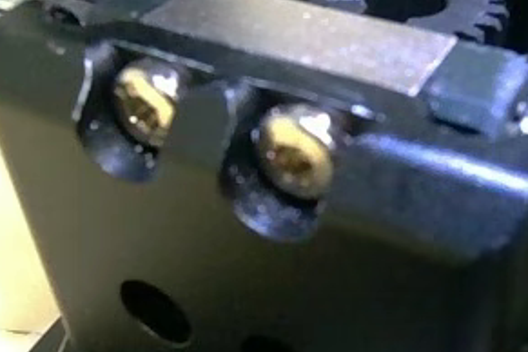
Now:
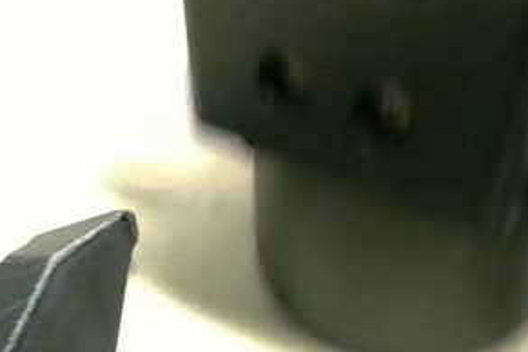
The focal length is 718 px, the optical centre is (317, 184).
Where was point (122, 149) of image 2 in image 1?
hidden
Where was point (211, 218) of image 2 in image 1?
hidden
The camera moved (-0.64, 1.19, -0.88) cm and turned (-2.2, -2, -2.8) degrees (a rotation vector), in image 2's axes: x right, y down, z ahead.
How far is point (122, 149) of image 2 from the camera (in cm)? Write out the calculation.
In image 1: hidden, so can't triangulate
Depth by eye ≈ 13.0 cm
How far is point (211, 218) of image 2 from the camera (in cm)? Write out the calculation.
In image 1: hidden, so can't triangulate
Depth by eye ≈ 11.8 cm
